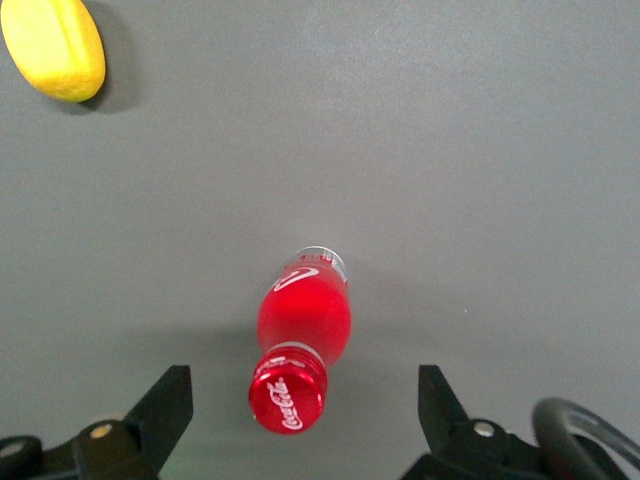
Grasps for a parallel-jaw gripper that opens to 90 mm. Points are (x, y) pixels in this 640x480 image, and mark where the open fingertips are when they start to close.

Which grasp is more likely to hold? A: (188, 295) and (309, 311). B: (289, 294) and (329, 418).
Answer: B

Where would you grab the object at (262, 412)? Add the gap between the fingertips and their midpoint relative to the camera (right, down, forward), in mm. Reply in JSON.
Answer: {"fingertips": [[235, 350], [352, 374]], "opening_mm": 50, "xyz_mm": [-13, 51, 161]}

